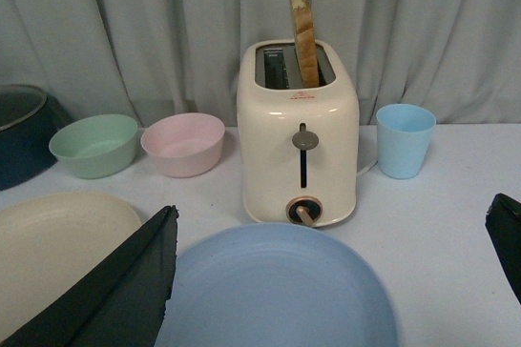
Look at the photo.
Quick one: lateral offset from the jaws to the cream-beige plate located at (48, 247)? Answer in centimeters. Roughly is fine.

27 cm left

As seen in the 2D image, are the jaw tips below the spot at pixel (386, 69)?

Yes

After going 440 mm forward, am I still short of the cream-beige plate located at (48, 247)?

No

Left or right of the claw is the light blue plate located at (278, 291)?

Left

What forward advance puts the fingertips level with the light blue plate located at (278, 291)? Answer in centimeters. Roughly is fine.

Around 16 cm

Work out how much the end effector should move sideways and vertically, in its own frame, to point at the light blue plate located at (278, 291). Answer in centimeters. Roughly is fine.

2 cm left, then 25 cm down

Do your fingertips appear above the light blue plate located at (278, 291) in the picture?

Yes

